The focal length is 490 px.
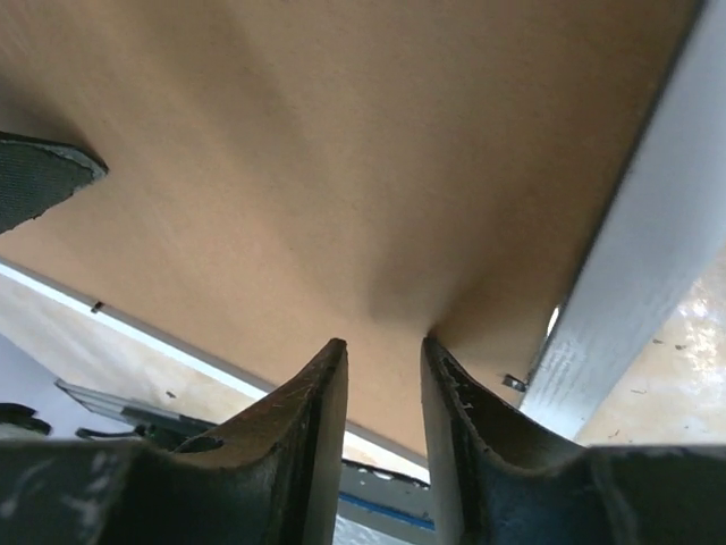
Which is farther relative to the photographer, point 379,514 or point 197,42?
point 379,514

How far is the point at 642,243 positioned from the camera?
86 mm

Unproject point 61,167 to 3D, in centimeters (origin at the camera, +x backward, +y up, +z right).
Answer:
(-16.2, 3.3, -9.6)

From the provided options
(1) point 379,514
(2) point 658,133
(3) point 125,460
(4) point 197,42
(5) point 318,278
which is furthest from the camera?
(1) point 379,514

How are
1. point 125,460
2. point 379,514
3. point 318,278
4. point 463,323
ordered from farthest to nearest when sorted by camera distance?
point 379,514
point 318,278
point 463,323
point 125,460

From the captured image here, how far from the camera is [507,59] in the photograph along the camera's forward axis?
0.254 feet

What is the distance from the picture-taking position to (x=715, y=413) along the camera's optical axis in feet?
0.451

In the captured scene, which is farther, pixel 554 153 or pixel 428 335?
pixel 428 335

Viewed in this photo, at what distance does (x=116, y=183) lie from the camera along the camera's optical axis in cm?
17.1

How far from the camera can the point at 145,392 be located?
19.86 inches

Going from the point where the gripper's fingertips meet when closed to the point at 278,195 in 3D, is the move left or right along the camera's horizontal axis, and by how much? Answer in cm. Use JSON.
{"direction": "left", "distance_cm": 3.0}

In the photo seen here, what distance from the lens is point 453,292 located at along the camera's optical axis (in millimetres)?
127

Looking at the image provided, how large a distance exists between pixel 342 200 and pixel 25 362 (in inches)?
30.93

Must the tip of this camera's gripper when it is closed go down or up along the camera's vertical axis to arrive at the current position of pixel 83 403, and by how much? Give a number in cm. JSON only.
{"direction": "down", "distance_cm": 17.8}

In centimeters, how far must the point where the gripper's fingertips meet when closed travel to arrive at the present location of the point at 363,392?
5.8

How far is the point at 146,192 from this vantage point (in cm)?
16.7

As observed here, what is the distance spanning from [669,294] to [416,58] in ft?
0.214

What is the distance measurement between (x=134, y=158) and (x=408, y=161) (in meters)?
0.095

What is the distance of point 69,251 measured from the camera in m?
0.240

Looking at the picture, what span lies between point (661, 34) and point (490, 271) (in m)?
0.061

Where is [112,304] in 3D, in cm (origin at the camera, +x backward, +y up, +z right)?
(-26.9, -1.7, -13.2)

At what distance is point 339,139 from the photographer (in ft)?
0.353

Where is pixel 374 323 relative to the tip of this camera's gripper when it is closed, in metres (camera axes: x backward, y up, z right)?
(-0.010, 0.005, -0.003)

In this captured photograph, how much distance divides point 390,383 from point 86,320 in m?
0.319

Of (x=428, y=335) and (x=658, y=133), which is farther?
(x=428, y=335)

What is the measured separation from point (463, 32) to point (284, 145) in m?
0.054

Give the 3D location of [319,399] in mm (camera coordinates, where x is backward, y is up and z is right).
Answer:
(-95, -24, -8)
